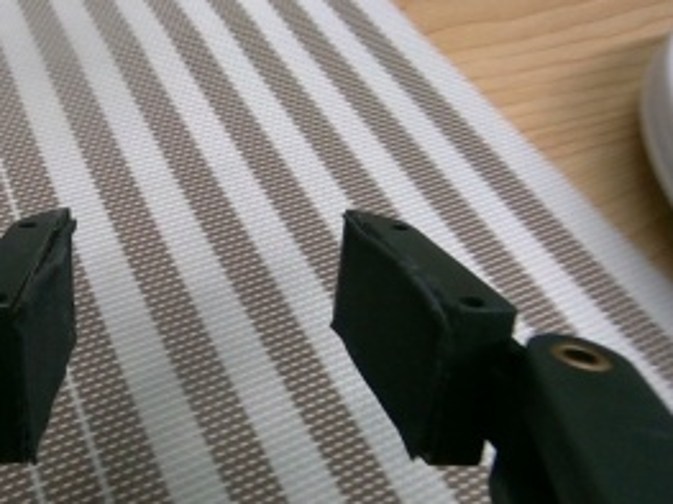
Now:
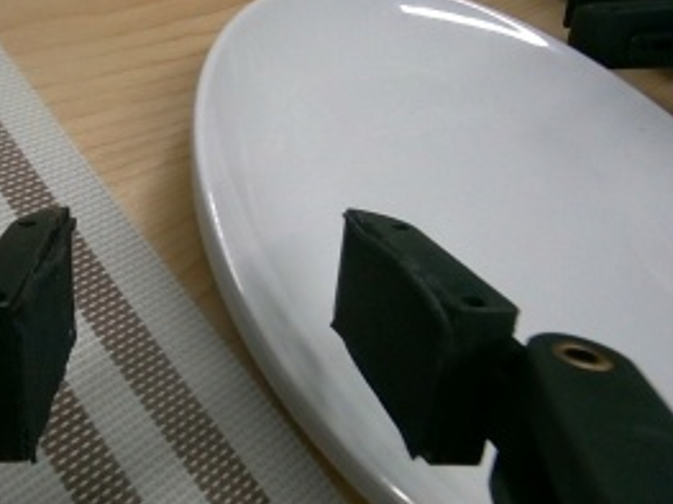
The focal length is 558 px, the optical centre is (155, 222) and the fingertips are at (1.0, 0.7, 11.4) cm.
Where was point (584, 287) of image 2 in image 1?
out of view
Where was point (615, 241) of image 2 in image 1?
out of view
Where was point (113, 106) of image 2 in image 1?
[537, 96]
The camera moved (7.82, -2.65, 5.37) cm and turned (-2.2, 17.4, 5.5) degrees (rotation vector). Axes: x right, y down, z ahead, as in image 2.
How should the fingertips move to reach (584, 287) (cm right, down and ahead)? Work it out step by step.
In image 1: out of view, so can't triangulate
Estimated depth ≈ 17.3 cm
Right of the camera ≈ 13.5 cm
Down from the camera ≈ 2.1 cm
From the fingertips = (right, down, depth) - fingertips = (13.5, 2.1, 17.3) - (1.0, 0.7, 11.4) = (12.5, 1.4, 5.9) cm
Between the fingers? no
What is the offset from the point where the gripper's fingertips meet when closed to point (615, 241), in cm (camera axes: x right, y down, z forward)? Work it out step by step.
In image 1: out of view, so can't triangulate
Estimated depth ≈ 18.8 cm
Right of the camera ≈ 15.7 cm
Down from the camera ≈ 0.7 cm
From the fingertips = (right, down, depth) - fingertips = (15.7, 0.7, 18.8) - (1.0, 0.7, 11.4) = (14.7, 0.0, 7.4) cm
Between the fingers? no
